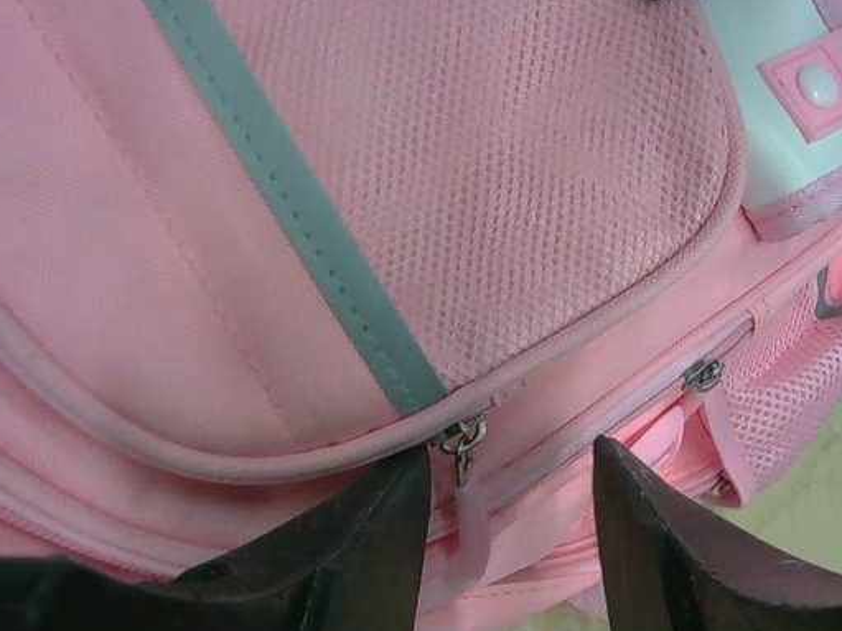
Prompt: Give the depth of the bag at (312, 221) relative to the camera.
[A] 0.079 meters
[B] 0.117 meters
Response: B

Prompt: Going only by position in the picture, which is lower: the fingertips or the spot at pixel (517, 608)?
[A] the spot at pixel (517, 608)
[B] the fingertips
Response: A

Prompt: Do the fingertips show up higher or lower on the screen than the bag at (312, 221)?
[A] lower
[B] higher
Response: A

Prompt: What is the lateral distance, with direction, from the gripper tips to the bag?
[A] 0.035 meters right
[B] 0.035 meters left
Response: B

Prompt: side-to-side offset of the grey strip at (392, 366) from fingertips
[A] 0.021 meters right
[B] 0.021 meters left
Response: B

